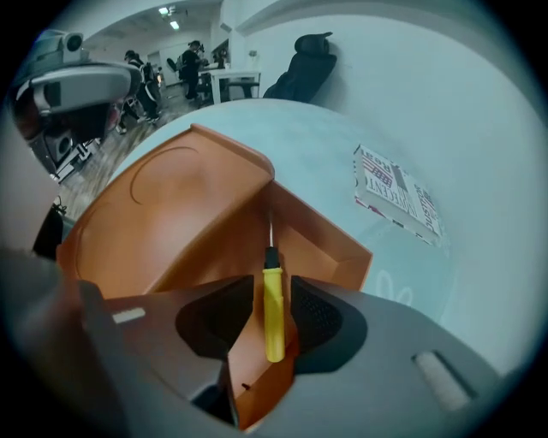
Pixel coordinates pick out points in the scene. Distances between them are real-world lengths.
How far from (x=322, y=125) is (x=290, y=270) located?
43.9 cm

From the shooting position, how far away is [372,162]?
0.230 m

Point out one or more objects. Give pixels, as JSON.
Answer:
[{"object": "screwdriver handle", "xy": [272, 312]}]

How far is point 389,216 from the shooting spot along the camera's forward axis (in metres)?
0.207

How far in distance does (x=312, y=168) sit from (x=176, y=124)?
425 millimetres

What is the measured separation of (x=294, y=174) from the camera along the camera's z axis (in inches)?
8.96

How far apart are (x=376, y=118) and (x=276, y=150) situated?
0.620 metres

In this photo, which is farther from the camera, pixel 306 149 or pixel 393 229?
pixel 306 149

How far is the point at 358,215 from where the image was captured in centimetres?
20.2

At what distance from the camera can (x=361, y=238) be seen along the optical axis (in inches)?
7.15

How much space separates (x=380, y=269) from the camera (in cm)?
16.0

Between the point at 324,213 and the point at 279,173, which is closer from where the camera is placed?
the point at 324,213

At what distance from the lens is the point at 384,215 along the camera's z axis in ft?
0.688

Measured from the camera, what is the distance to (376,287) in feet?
0.478

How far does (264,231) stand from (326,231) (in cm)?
7.6

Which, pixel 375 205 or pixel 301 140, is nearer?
pixel 375 205

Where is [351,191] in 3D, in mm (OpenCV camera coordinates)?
(149, -47, 227)

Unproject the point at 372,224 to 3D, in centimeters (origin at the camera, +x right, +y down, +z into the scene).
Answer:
(17.2, 1.6, 19.7)
